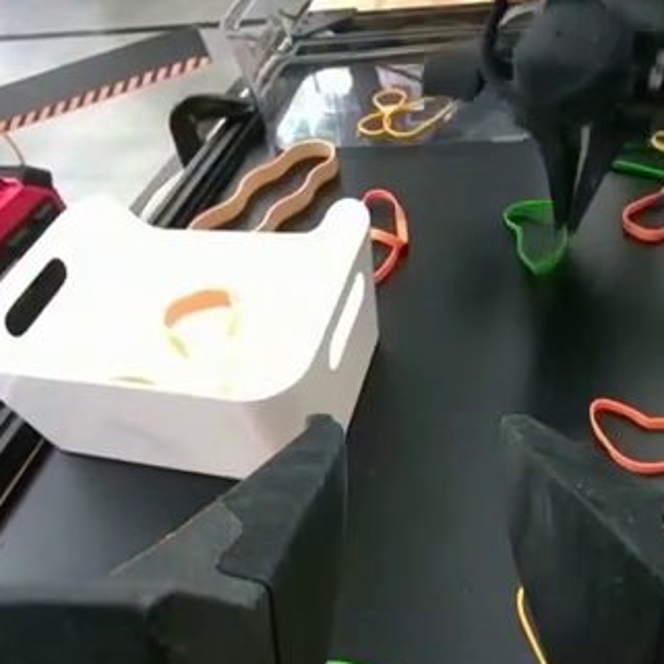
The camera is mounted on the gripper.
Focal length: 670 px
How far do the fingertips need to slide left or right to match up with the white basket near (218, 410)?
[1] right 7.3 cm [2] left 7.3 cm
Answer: 2
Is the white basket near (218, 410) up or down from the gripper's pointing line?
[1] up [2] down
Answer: 2
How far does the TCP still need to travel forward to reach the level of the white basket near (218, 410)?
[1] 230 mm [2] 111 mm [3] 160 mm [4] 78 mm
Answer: 3
